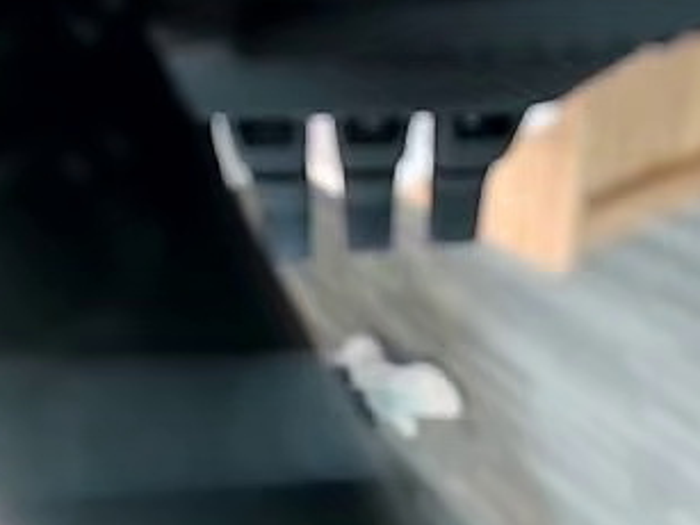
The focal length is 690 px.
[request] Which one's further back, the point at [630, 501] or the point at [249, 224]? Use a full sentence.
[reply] Between the point at [630, 501] and the point at [249, 224], the one lying at greater depth is the point at [630, 501].
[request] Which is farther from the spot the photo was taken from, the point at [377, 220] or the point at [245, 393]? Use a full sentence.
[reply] Checking the point at [377, 220] against the point at [245, 393], the farther from the camera turns out to be the point at [377, 220].
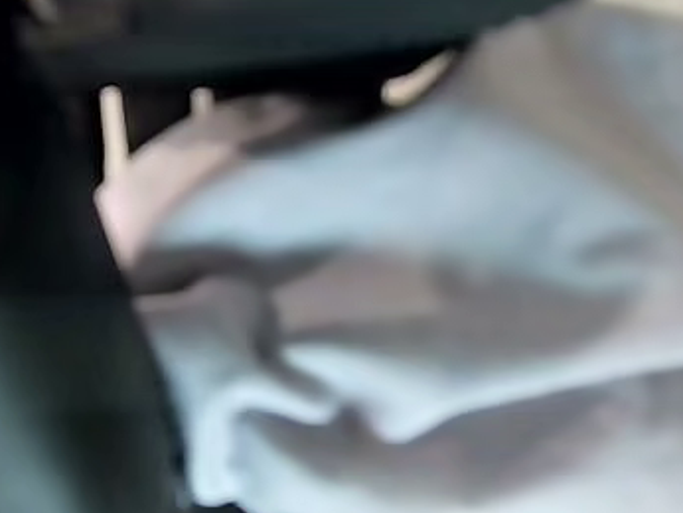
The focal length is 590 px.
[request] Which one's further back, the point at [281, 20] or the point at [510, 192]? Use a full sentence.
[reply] Between the point at [281, 20] and the point at [510, 192], the one lying at greater depth is the point at [510, 192].
